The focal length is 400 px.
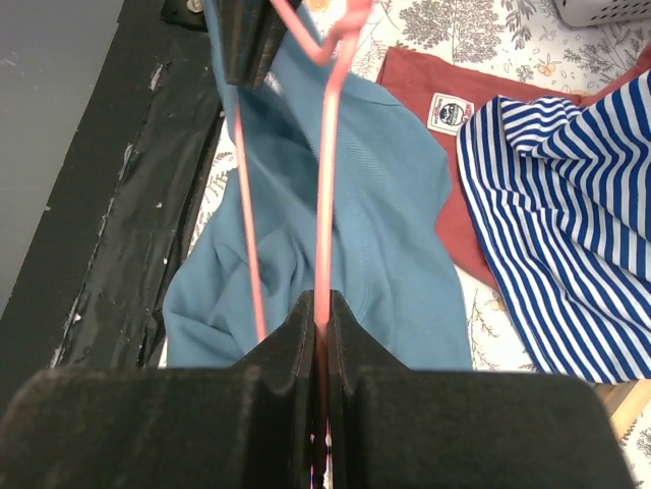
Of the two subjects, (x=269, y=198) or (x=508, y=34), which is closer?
(x=269, y=198)

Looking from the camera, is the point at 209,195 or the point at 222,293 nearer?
the point at 222,293

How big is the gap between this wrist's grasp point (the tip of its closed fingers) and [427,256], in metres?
0.17

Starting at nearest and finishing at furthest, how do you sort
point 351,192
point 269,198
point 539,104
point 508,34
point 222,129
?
point 351,192
point 269,198
point 539,104
point 222,129
point 508,34

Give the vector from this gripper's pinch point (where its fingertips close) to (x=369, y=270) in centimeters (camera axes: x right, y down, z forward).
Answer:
(3.2, -0.4, 12.8)

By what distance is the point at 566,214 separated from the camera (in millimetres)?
319

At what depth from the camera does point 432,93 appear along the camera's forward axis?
1.242ft

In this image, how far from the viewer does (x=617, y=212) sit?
283 millimetres

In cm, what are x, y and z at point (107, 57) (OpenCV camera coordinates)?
(-21.5, -18.8, 38.8)

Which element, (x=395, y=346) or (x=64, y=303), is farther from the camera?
(x=64, y=303)

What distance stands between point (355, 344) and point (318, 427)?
0.91 inches

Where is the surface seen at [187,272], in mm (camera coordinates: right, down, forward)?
(-108, 18, 313)

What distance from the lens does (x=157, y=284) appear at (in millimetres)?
334

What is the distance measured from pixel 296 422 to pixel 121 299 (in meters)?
0.33

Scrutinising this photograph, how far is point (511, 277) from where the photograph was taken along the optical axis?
32.1cm

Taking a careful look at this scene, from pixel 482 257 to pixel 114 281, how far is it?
0.31m

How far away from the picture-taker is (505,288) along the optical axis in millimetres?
321

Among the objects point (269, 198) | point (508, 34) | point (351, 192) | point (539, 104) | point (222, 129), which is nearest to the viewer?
point (351, 192)

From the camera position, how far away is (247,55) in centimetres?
16.7

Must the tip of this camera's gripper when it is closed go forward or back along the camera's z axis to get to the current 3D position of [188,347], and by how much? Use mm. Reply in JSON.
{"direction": "forward", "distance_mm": 124}

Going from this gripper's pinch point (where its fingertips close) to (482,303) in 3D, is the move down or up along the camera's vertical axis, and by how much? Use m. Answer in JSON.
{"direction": "down", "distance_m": 0.026}

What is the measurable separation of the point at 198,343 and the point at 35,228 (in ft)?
0.64

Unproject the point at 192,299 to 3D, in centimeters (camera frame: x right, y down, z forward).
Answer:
(-10.2, 3.8, 30.5)

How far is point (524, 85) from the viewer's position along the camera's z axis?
0.39 metres

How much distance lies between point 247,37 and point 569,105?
0.945 feet

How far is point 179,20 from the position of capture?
15.63 inches

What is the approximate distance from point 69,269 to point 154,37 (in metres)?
0.24
